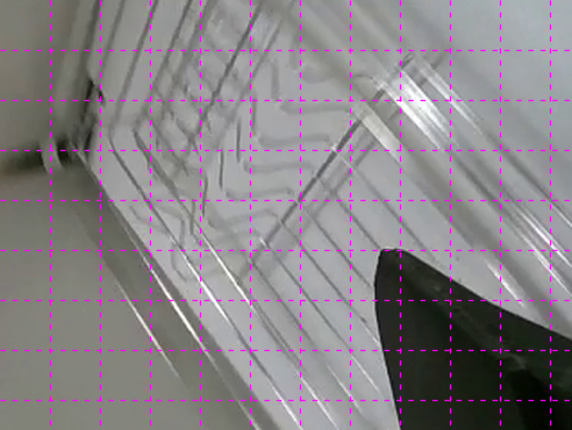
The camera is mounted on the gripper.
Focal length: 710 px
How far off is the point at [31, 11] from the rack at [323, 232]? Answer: 344 millimetres
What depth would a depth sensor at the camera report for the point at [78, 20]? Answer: 679 millimetres
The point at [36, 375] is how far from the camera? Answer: 666 millimetres
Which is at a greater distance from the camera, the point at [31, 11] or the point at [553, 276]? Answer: The point at [31, 11]
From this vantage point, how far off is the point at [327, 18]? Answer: 473 millimetres
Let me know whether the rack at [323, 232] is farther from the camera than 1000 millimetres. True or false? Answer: False
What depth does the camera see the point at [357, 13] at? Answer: 455 millimetres
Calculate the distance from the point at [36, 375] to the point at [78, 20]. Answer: 353 millimetres
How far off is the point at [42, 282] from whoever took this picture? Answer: 727 millimetres
